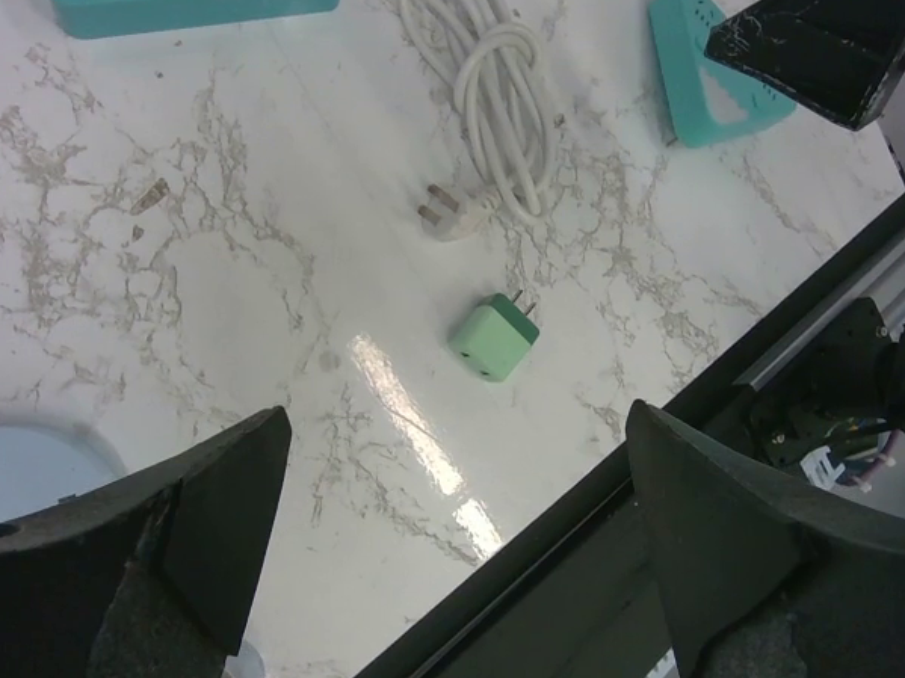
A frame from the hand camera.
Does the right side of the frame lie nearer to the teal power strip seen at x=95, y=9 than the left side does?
no
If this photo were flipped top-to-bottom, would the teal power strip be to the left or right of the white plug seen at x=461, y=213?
left
